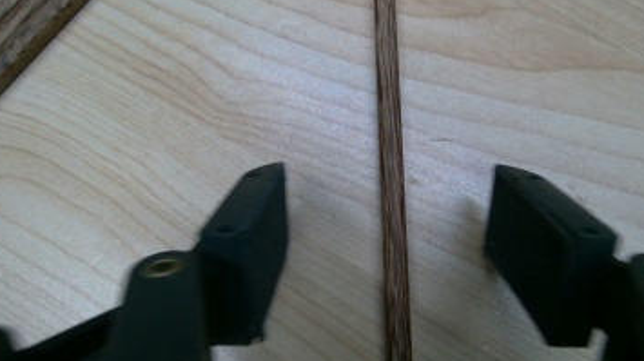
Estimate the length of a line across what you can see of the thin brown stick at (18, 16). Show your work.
Physical size ≈ 1.9 cm
Endpoints: (1, 0), (46, 42)
Apparent size = √((46 − 1)² + (42 − 0)²) = 62 px
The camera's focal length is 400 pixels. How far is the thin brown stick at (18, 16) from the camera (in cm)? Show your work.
Depth = focal length × physical size / apparent size = 400 × 1.9 / 62 = 12.3 cm
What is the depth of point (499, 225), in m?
0.088
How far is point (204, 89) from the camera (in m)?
0.123
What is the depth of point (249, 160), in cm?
11.6
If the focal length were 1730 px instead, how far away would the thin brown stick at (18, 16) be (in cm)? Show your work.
Depth = focal length × physical size / apparent size = 1730 × 1.9 / 62 = 53.0 cm
